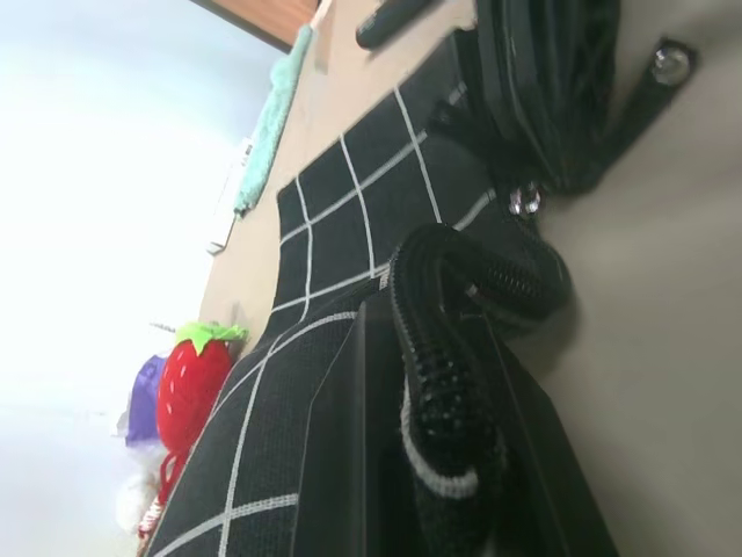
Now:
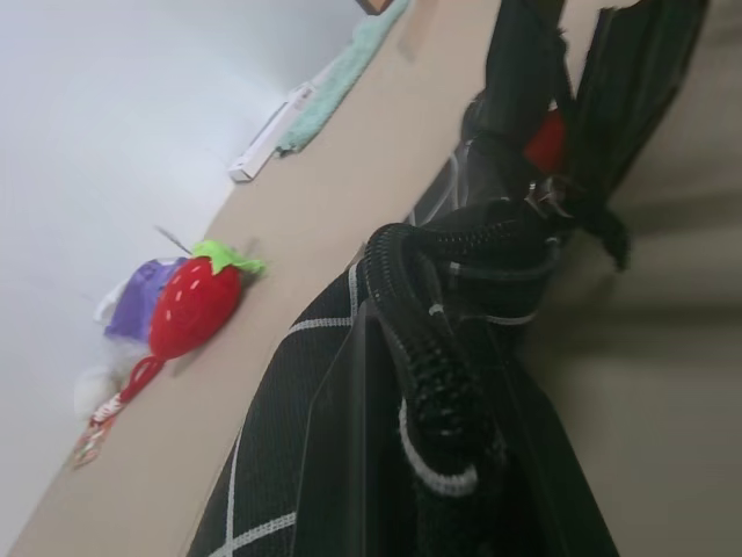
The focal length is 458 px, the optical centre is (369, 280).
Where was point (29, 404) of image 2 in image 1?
[78, 535]
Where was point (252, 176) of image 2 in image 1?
[223, 245]
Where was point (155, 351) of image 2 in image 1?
[170, 446]
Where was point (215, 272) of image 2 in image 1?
[198, 352]
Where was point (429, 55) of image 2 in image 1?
[335, 76]
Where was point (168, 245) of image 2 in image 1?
[167, 336]
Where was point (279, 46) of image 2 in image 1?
[213, 115]
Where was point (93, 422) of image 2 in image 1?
[142, 533]
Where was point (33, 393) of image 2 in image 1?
[78, 524]
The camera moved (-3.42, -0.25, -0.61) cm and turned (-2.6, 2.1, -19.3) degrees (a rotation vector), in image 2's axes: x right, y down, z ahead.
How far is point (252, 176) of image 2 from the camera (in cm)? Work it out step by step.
Same point in image 1: (223, 245)
Lens distortion: small
Without the rotation = (223, 245) rotated by (2.6, -2.1, 19.3) degrees = (227, 174)
Shift in x = 227 − 252 = -25 px
Pixels from centre = 227 − 369 = -142 px
Depth = (focal length × move right − pixels from centre × move ahead) ÷ shift = (458 × (-3.42) − (-142) × (-0.61)) ÷ (-25) = (-1566.36 − 86.62) ÷ (-25) = -1652.98 ÷ (-25) = 66.1 cm
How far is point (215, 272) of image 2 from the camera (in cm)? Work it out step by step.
Same point in image 1: (198, 352)
Lens distortion: small
Without the rotation = (198, 352) rotated by (2.6, -2.1, 19.3) degrees = (168, 268)
Shift in x = 168 − 215 = -47 px
Pixels from centre = 168 − 369 = -201 px
Depth = (focal length × move right − pixels from centre × move ahead) ÷ shift = (458 × (-3.42) − (-201) × (-0.61)) ÷ (-47) = (-1566.36 − 122.61) ÷ (-47) = -1688.97 ÷ (-47) = 35.9 cm
